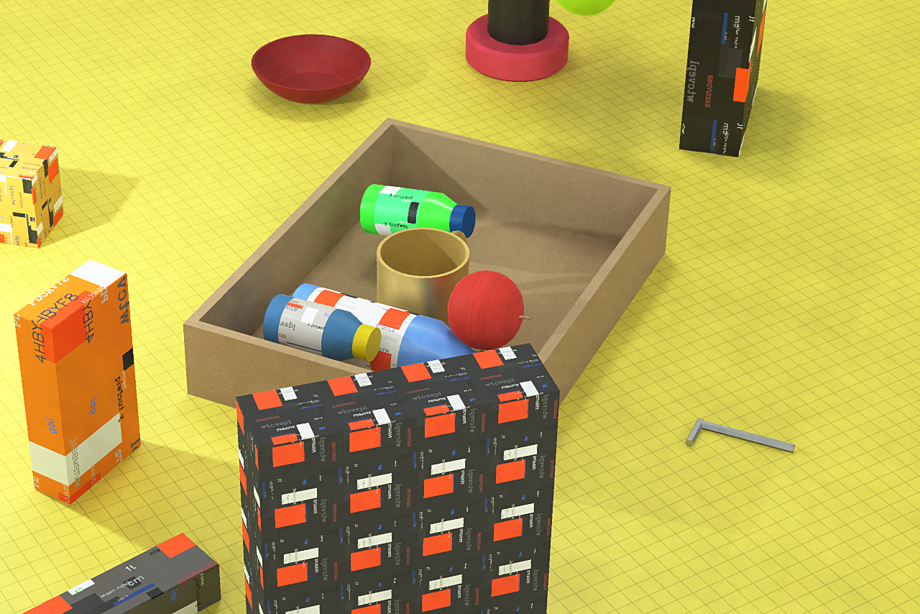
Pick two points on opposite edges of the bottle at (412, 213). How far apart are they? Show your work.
Physical size ≈ 10.9 cm
Edge pixels: (360, 207), (474, 222)
Size in pixels = √((474 − 360)² + (222 − 207)²) = 115 px
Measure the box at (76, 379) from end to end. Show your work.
Physical size ≈ 18.4 cm
Edge pixels: (68, 275), (86, 490)
Size in pixels = √((86 − 68)² + (490 − 275)²) = 216 px
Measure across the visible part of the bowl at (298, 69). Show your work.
Physical size ≈ 12.6 cm
Edge pixels: (254, 71), (369, 66)
Size in pixels = √((369 − 254)² + (71 − 66)²) = 115 px
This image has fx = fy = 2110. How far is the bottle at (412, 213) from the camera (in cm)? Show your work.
Distance from the camera = focal length × physical size ÷ size in pixels = 2110 × 10.9 ÷ 115 = 200.0 cm
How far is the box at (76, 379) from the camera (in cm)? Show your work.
Distance from the camera = focal length × physical size ÷ size in pixels = 2110 × 18.4 ÷ 216 = 179.7 cm
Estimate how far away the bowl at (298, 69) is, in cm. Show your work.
Distance from the camera = focal length × physical size ÷ size in pixels = 2110 × 12.6 ÷ 115 = 231.2 cm
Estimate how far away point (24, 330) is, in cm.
163.5
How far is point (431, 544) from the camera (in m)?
1.43
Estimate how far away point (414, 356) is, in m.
1.82
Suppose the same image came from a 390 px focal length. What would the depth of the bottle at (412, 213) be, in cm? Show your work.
Distance from the camera = focal length × physical size ÷ size in pixels = 390 × 10.9 ÷ 115 = 37.0 cm
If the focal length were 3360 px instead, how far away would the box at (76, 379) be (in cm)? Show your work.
Distance from the camera = focal length × physical size ÷ size in pixels = 3360 × 18.4 ÷ 216 = 286.2 cm
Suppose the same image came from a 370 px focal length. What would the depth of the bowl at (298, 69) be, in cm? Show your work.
Distance from the camera = focal length × physical size ÷ size in pixels = 370 × 12.6 ÷ 115 = 40.5 cm
